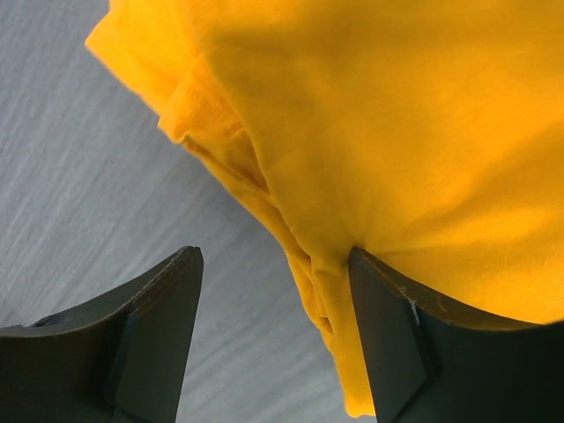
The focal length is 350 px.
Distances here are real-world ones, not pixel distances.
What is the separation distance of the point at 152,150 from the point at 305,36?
99 mm

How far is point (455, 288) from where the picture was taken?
0.461 feet

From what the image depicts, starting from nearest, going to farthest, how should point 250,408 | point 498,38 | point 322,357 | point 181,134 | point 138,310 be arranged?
point 138,310 < point 498,38 < point 181,134 < point 322,357 < point 250,408

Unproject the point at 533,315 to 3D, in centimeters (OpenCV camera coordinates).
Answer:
(10.0, 4.1, 13.7)

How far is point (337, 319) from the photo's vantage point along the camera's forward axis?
5.97 inches

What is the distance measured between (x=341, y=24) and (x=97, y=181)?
0.512 ft

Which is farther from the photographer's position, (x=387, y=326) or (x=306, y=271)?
(x=306, y=271)

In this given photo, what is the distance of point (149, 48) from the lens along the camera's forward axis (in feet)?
0.503

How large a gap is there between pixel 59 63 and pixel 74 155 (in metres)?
0.050

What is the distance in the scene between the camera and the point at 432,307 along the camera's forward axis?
0.082 meters

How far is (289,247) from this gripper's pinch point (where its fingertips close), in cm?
0.8

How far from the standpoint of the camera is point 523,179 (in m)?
0.127

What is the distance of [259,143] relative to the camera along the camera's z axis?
141mm

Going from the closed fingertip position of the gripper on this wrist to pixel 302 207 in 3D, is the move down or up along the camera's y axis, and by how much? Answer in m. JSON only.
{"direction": "up", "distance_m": 0.021}

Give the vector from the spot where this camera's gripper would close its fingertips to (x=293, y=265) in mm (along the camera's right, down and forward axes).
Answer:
(8, 5, 8)

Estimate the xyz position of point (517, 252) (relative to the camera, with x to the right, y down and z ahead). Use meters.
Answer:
(0.091, 0.015, 0.132)

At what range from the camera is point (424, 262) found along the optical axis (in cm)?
14.2

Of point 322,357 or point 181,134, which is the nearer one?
point 181,134

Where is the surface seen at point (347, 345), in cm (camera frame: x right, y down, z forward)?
(2.9, 5.9, 15.4)

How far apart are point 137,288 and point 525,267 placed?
139mm

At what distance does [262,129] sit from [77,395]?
0.107 meters

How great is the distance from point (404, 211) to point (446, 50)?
6.1 cm

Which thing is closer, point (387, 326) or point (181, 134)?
point (387, 326)

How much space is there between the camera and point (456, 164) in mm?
132

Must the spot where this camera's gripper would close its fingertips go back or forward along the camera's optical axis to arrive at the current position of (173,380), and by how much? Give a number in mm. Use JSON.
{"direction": "back", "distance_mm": 40}

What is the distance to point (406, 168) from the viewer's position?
0.136 m

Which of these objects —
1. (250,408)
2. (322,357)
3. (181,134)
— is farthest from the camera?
(250,408)
